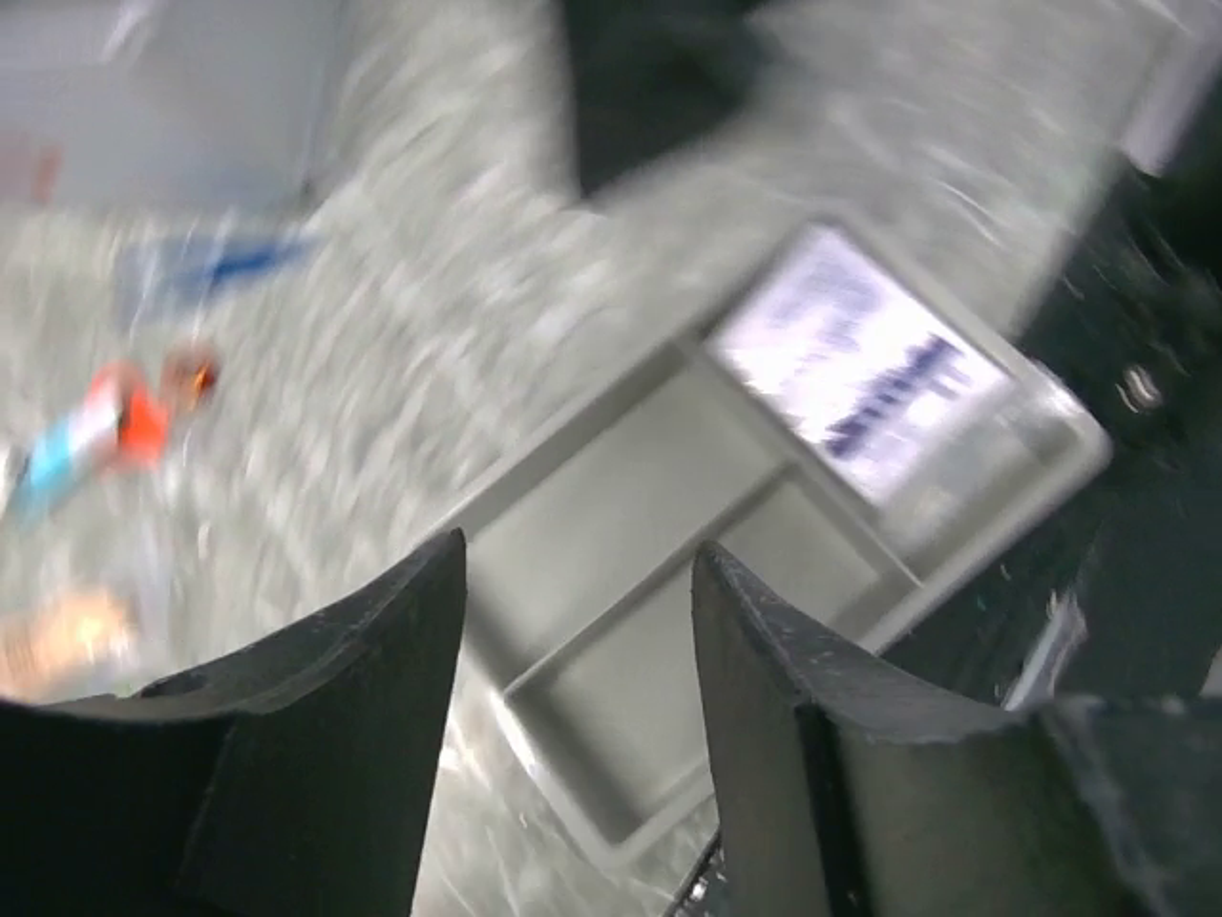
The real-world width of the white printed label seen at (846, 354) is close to 92 mm.
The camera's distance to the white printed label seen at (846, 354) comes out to 286 mm.
